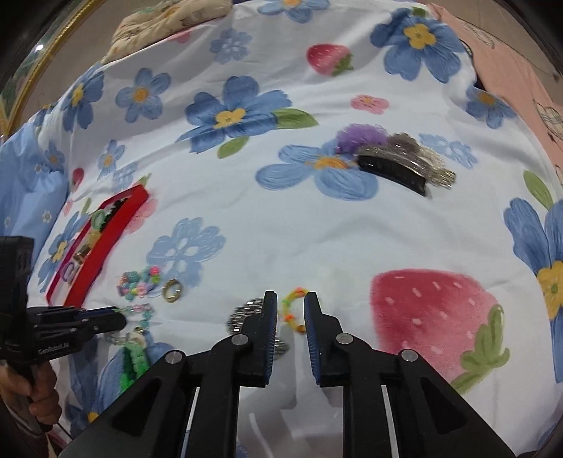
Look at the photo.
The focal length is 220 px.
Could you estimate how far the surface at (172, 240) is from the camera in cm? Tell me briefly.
23.5 centimetres from the camera.
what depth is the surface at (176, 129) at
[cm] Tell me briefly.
Approximately 46.0 centimetres.
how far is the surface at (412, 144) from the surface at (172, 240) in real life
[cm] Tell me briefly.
Best guess: 30.2 centimetres.
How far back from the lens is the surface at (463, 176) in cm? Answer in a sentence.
I'd say 20.4 centimetres.
